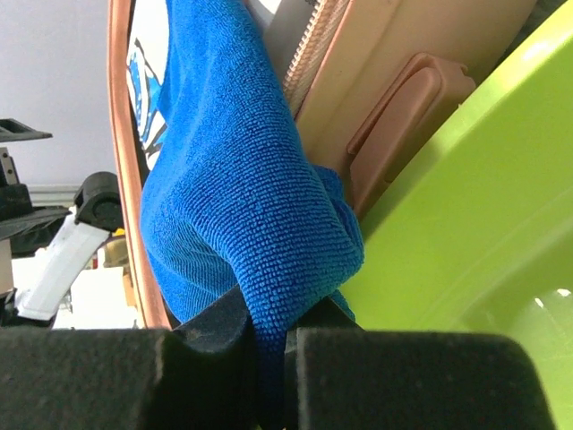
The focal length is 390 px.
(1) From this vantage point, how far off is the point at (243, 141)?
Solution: 11.4 centimetres
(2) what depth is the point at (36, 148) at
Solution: 85.0 centimetres
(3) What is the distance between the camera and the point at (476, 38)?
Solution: 13.2 centimetres
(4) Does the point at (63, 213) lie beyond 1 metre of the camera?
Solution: No
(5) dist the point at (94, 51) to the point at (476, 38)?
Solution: 77.6 centimetres
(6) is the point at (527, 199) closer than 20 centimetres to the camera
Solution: Yes
